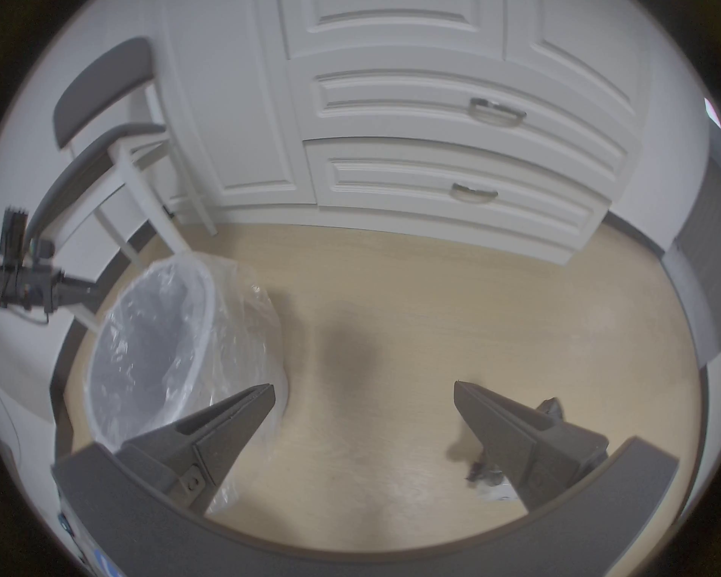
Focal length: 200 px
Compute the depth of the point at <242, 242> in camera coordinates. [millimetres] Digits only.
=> 586
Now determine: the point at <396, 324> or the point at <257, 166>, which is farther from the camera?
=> point at <257, 166>
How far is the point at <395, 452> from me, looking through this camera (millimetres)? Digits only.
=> 251
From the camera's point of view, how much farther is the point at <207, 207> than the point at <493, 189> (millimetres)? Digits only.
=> 244
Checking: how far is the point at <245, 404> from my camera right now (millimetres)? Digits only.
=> 65
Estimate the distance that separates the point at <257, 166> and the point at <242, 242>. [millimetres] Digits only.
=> 256
